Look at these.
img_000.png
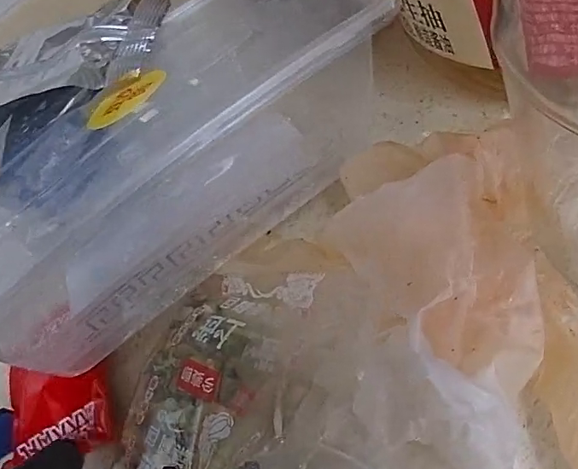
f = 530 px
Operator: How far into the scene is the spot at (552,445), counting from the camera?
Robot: 10.8 cm
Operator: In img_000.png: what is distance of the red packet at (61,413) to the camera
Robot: 15.1 cm
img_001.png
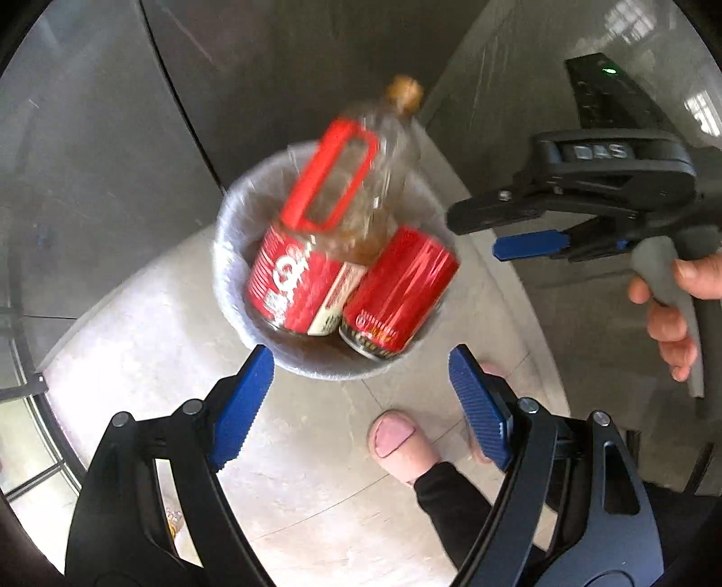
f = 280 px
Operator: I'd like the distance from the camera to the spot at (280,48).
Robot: 15.2 cm
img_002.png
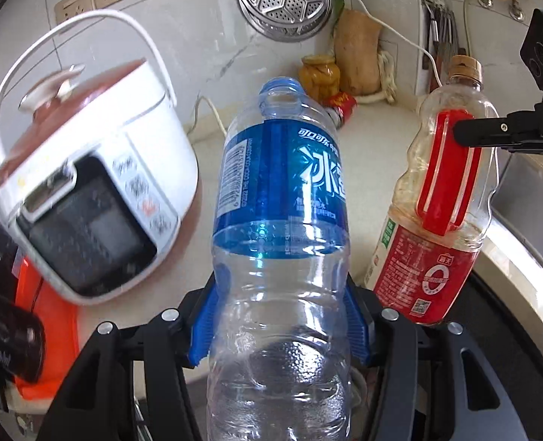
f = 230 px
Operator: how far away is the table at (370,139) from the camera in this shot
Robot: 42.1 cm
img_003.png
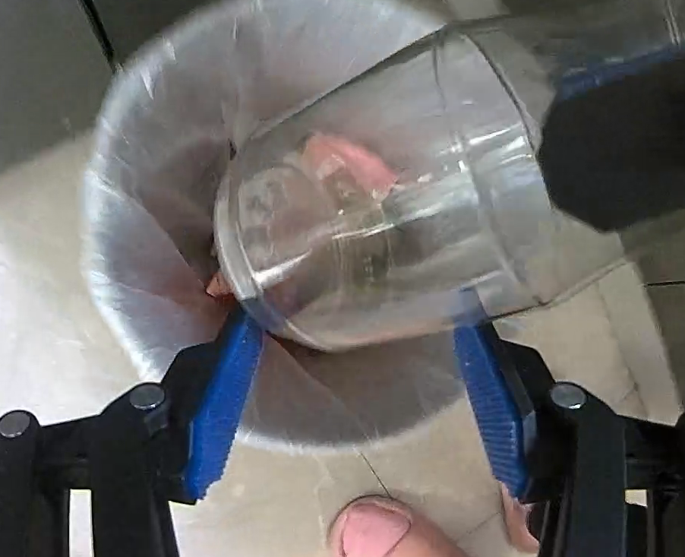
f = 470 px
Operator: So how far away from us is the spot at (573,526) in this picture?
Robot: 5.4 cm
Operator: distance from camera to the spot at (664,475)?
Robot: 6.5 cm
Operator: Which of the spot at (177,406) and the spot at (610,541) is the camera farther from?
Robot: The spot at (177,406)
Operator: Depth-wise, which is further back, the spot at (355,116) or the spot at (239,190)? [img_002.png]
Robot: The spot at (355,116)
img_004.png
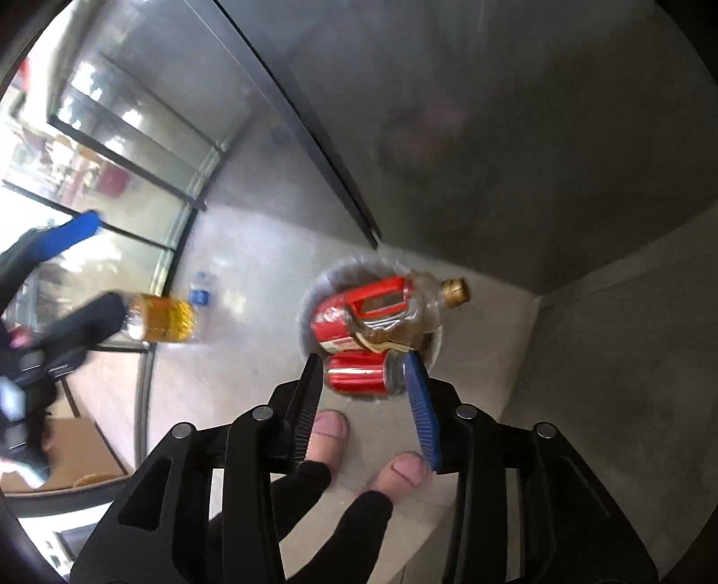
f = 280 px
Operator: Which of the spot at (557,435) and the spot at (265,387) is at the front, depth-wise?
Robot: The spot at (557,435)
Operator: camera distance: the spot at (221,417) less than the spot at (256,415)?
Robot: No
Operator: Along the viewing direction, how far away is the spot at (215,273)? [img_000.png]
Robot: 16.6 cm
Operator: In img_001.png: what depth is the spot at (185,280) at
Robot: 31.7 cm
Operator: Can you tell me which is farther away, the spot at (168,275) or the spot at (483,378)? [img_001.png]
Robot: The spot at (168,275)
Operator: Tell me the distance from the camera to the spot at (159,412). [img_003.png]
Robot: 7.7 cm
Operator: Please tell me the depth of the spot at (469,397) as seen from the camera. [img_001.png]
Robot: 8.7 cm
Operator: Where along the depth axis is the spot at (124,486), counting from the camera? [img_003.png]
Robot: 5.6 cm
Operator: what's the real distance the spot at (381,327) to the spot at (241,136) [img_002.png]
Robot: 11.0 cm
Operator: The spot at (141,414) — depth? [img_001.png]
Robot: 27.3 cm
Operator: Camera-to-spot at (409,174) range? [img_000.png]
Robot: 15.7 cm
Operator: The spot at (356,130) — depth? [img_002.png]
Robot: 45.1 cm
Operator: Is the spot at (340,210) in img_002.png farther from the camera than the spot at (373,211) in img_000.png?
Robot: No
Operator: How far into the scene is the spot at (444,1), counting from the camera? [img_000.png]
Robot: 14.9 cm
